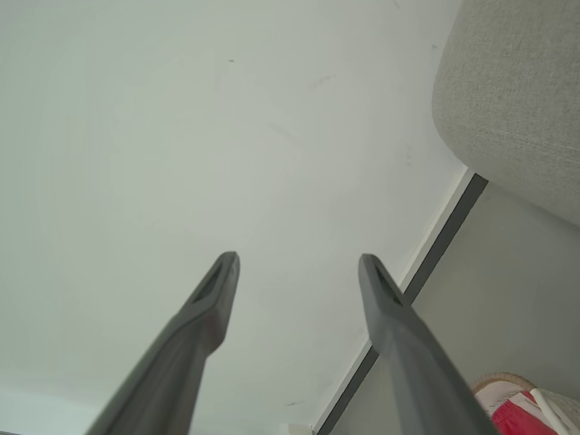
Operator: Where along the depth axis is the surface at (114, 144), counting from the camera? Answer in centimetres. Number only.
Robot: 60.5
Operator: Estimate the camera's range to the surface at (5, 207). Answer in centimetres. Number only.
Robot: 63.6
Operator: What depth does the camera see the surface at (156, 372) at? Answer in centimetres. Number only.
Robot: 6.2
Operator: depth from camera for the surface at (143, 189)
Answer in centimetres. Number only.
Robot: 64.4
